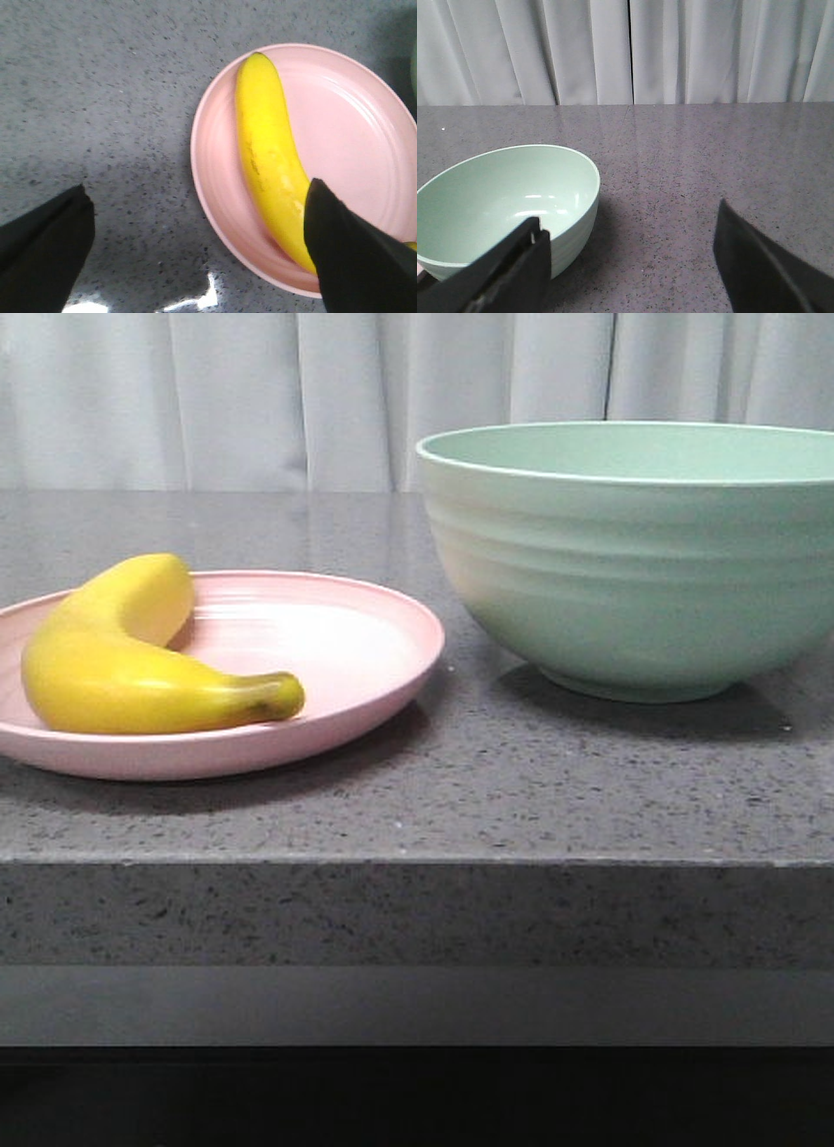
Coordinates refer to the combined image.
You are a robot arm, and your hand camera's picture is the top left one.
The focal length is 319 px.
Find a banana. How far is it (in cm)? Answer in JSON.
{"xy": [267, 150], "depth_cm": 21.7}
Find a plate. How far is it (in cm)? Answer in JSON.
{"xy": [352, 143], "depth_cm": 27.6}
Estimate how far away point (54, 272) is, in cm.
7.9
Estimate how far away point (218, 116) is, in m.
0.257
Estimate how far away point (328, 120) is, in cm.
28.0
